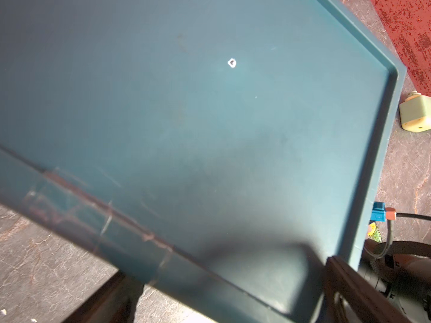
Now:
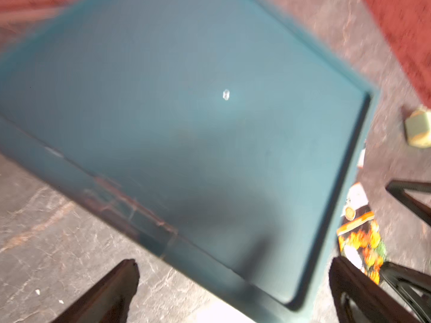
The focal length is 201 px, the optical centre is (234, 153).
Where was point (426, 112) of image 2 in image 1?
[421, 96]
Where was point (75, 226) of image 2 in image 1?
[46, 233]
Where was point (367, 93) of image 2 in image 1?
[391, 71]
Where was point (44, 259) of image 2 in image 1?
[9, 273]
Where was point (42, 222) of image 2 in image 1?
[4, 230]
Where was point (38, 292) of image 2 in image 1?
[4, 312]
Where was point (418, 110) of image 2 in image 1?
[413, 93]
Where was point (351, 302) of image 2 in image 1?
on the gripper
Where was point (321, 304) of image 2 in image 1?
hidden
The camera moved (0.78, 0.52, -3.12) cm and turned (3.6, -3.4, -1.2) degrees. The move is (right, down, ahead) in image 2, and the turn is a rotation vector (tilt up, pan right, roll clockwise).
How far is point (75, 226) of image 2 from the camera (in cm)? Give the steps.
In image 1: (46, 233)
Lens distortion: small, but non-square pixels can throw off triangulation
Estimated depth ≈ 27.2 cm
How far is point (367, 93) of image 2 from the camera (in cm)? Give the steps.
In image 1: (391, 71)
Lens distortion: small, but non-square pixels can throw off triangulation
Estimated depth ≈ 18.1 cm
